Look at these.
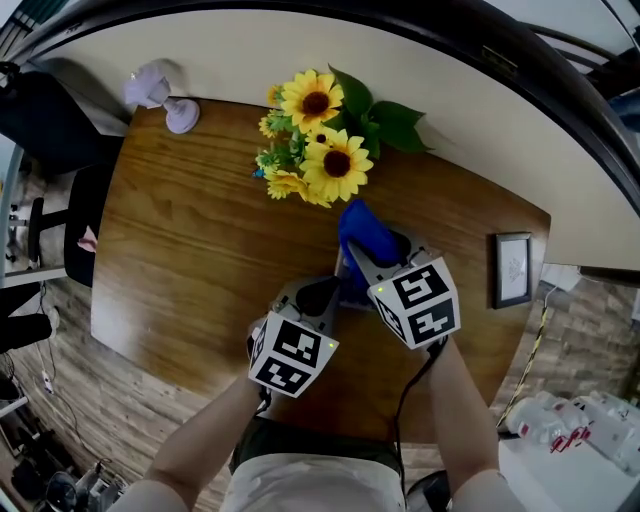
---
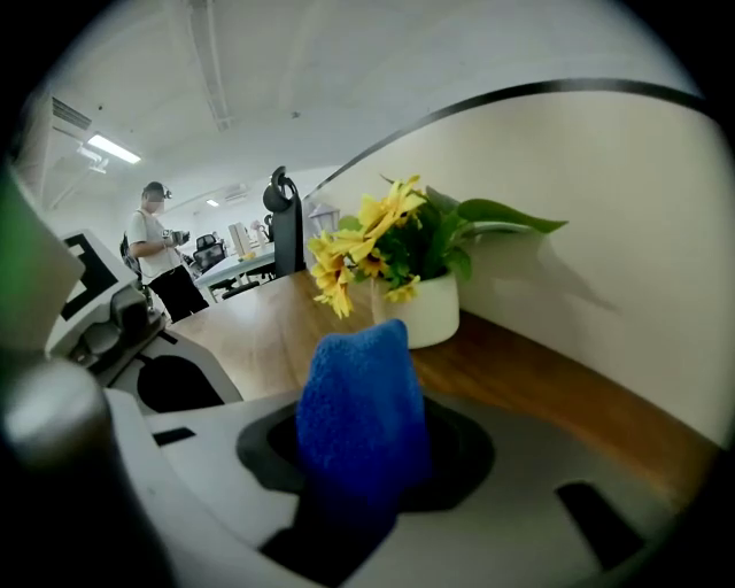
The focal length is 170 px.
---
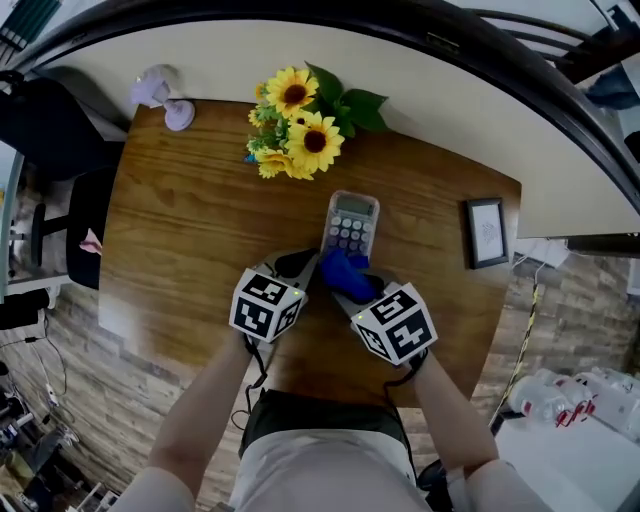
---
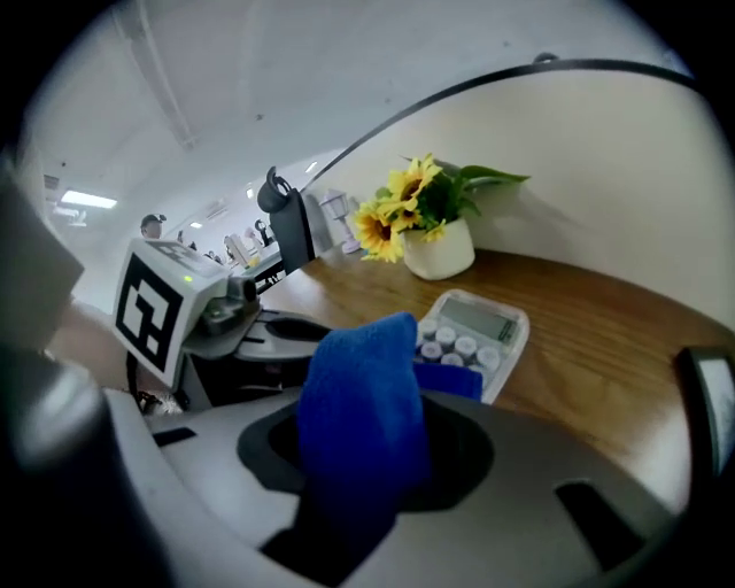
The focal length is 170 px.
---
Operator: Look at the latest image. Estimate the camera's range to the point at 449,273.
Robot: roughly 9.5 inches
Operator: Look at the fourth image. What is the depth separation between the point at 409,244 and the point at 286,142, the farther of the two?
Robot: roughly 96.1 inches
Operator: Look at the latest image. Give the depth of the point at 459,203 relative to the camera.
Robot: roughly 8.0 inches
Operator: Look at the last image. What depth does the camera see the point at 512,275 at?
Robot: roughly 7.8 inches
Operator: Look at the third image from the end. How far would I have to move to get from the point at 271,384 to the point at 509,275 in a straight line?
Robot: roughly 11.7 inches
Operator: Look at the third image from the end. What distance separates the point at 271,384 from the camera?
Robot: roughly 6.8 inches
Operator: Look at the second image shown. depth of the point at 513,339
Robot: roughly 6.5 inches
